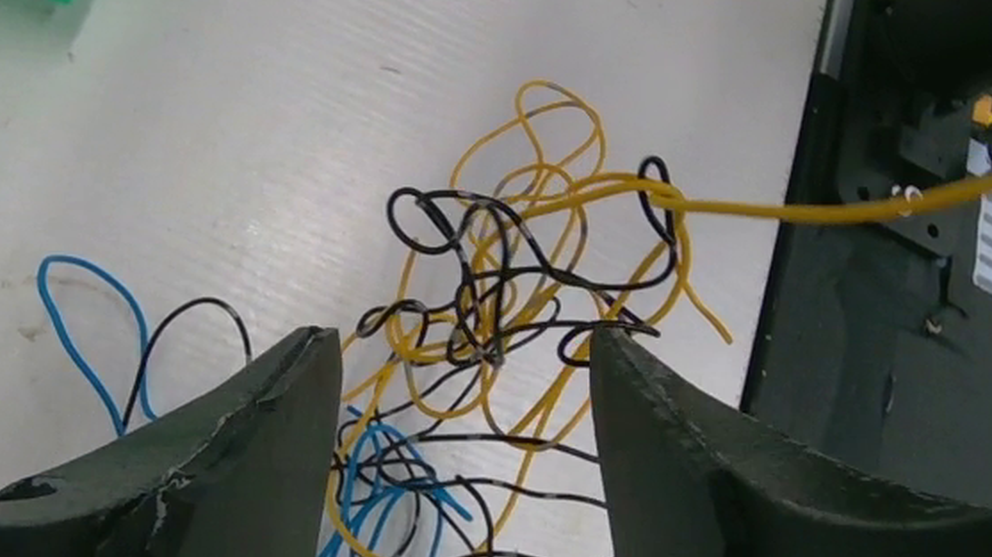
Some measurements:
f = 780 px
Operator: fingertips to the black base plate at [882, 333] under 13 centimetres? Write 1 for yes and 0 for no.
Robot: 0
